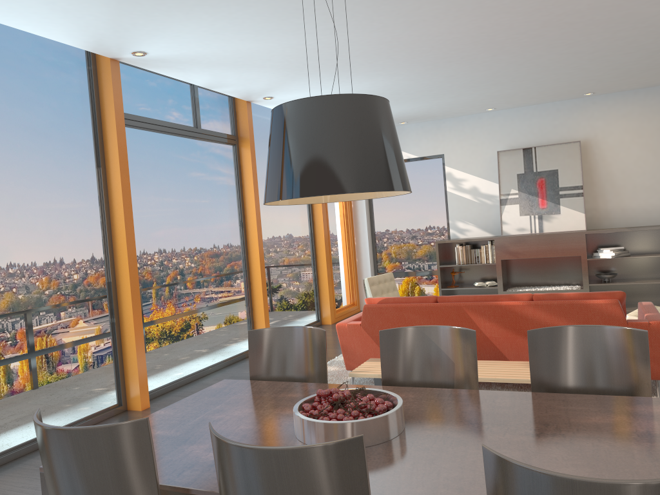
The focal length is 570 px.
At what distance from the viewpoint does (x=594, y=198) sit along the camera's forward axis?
8593 mm

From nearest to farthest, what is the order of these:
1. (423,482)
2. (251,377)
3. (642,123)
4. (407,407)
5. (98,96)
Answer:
1. (423,482)
2. (407,407)
3. (251,377)
4. (98,96)
5. (642,123)

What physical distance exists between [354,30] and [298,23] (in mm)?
535

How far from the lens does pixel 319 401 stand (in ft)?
7.55

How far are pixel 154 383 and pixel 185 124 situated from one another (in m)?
2.76

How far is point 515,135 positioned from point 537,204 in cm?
120

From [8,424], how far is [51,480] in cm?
288

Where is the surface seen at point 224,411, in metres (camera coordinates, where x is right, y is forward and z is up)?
(-0.47, 2.56, -0.76)

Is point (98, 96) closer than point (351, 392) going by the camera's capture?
No

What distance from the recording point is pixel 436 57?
19.2ft

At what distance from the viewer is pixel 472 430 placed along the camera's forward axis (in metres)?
2.10

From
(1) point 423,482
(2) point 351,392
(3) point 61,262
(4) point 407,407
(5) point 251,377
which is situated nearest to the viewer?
(1) point 423,482

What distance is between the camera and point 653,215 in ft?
27.2

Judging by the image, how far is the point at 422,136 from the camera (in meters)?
9.62

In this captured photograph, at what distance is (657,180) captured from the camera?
825cm

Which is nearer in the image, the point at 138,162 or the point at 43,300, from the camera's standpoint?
the point at 43,300

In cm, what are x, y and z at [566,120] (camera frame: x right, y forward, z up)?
(360, 870, 185)

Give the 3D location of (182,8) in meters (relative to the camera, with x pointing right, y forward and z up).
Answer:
(-1.06, 4.10, 1.68)

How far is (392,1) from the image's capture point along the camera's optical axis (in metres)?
4.28

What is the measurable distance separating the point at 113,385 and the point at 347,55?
12.3 feet

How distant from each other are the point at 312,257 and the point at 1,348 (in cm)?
522

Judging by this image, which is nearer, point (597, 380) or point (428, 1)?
point (597, 380)

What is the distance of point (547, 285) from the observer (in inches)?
327
